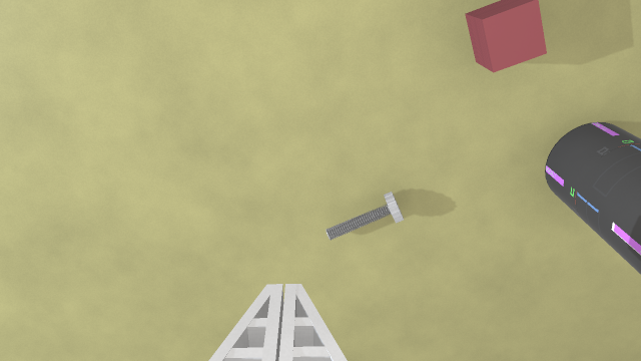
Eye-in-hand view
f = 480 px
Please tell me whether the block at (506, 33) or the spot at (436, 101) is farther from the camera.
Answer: the spot at (436, 101)
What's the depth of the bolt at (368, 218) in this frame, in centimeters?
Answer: ~29.8 cm
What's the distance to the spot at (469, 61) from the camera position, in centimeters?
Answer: ~27.2 cm
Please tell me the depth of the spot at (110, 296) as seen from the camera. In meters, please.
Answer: ~0.331 m
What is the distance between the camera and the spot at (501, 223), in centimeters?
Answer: ~31.7 cm
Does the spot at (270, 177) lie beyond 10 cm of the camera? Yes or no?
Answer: yes
